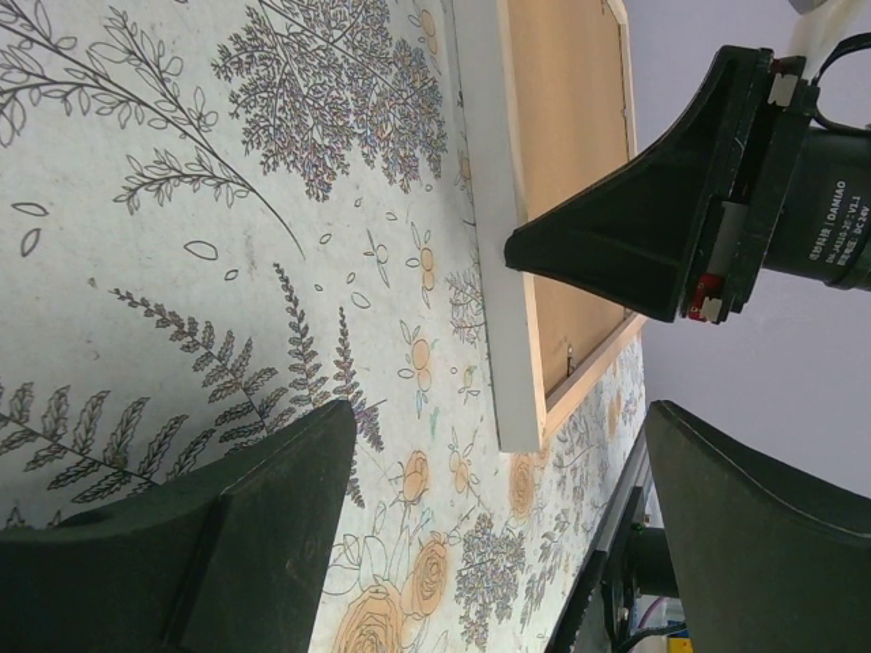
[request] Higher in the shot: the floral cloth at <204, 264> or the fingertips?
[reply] the floral cloth at <204, 264>
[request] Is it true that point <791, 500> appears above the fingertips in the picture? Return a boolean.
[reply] false
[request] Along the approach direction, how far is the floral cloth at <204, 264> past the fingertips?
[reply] 0.5 in
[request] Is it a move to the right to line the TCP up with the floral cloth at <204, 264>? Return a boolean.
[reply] false
